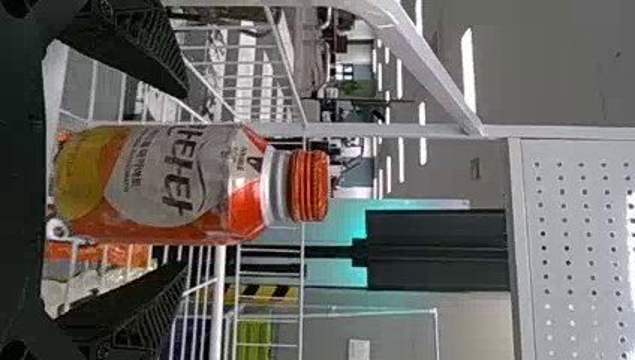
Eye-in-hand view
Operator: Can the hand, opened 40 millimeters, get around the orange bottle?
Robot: nope
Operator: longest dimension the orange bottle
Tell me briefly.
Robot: That's around 129 millimeters.
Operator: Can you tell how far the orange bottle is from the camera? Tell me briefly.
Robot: Approximately 144 millimeters.
